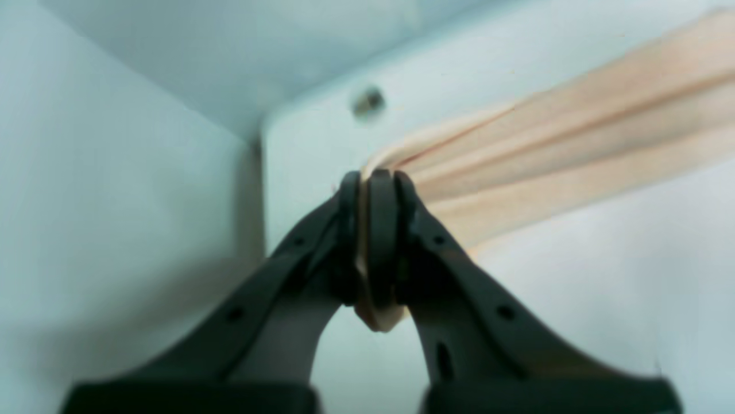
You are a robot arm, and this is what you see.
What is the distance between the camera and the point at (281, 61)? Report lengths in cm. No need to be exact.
59 centimetres
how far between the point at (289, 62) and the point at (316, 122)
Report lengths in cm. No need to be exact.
12 centimetres
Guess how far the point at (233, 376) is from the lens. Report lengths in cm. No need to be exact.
5 centimetres
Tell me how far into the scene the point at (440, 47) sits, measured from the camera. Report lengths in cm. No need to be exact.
51 centimetres
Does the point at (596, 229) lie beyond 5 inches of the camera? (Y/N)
Y
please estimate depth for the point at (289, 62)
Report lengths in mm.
591 millimetres
